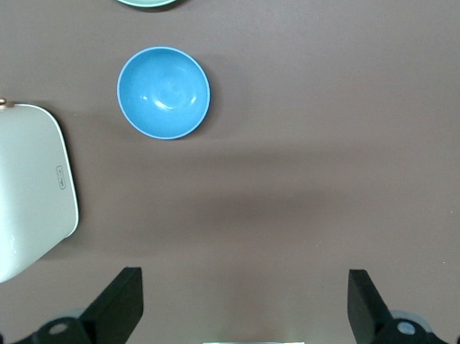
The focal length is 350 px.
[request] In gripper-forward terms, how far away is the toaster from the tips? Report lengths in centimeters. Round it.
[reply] 30
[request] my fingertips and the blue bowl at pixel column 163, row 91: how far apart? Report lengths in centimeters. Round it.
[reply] 44
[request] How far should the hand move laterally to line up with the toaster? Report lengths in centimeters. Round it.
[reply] 31 left
